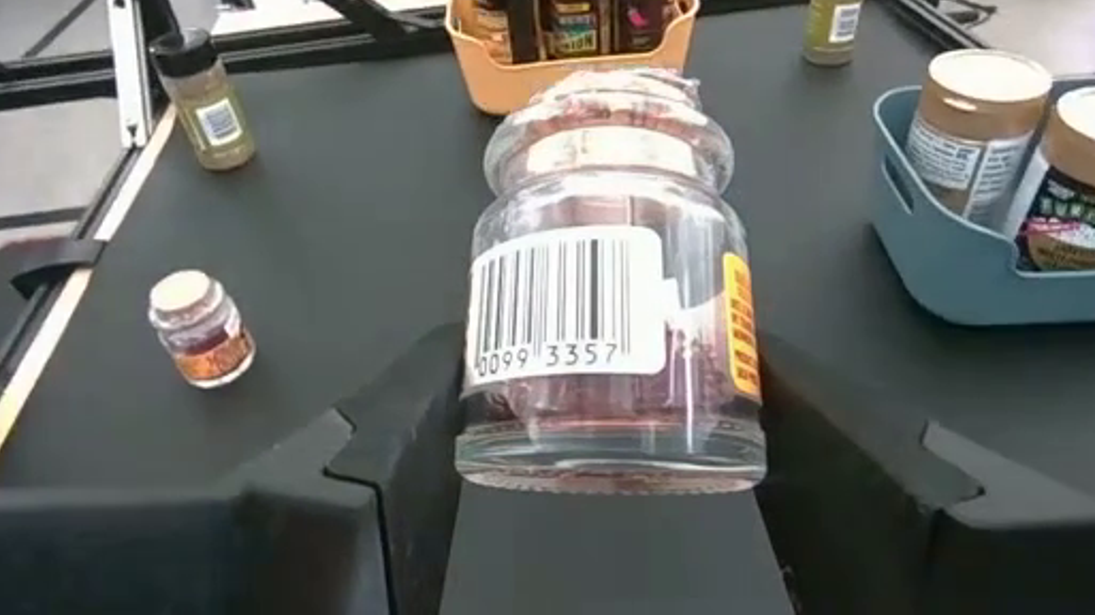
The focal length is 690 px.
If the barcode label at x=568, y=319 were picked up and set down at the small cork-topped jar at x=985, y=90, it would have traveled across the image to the right.
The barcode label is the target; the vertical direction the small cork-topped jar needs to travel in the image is down.
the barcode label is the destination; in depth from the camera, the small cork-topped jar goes closer
